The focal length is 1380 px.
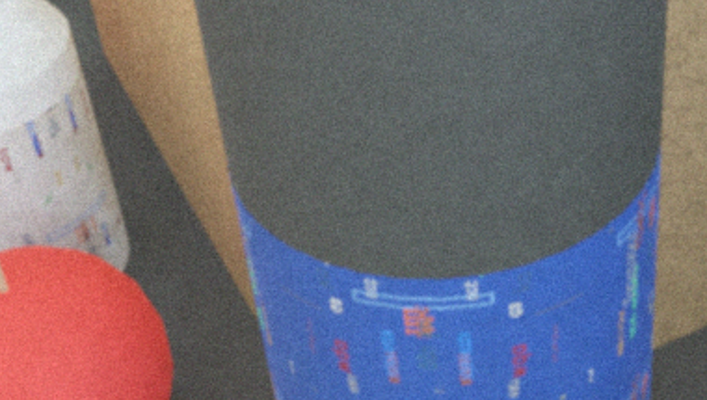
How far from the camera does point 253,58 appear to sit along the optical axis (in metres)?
0.230

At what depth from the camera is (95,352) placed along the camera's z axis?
377 mm

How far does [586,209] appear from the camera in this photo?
9.66 inches

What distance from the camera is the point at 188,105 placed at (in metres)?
0.444

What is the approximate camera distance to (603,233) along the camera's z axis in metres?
0.253

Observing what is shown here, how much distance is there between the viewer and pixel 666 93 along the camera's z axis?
1.214ft

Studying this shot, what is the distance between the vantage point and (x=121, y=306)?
1.280 ft

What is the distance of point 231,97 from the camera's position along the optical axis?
24.5cm

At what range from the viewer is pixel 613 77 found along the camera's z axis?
0.231 m
